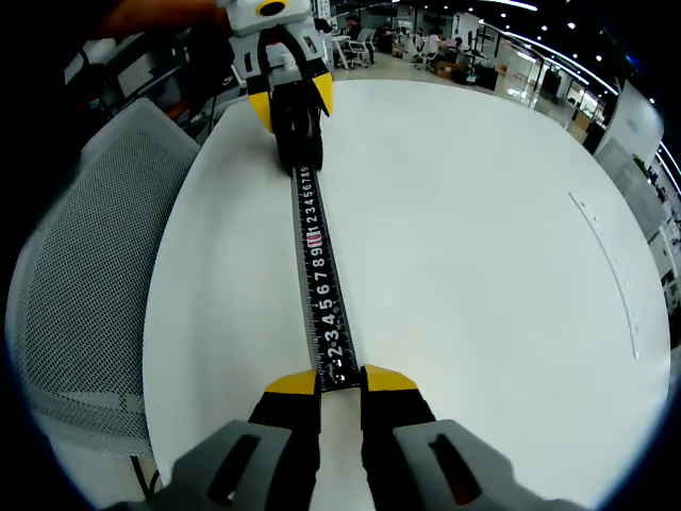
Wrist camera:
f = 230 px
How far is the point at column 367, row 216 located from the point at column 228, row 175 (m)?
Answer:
around 0.182 metres
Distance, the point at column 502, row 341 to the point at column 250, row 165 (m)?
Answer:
around 0.314 metres
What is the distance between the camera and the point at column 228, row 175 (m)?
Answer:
around 0.235 metres
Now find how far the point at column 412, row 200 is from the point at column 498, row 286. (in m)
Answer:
around 0.110 metres
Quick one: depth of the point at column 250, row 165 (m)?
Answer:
around 0.240 metres
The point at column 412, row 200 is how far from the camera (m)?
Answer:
around 0.199 metres
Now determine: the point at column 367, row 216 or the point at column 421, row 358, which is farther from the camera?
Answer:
the point at column 367, row 216
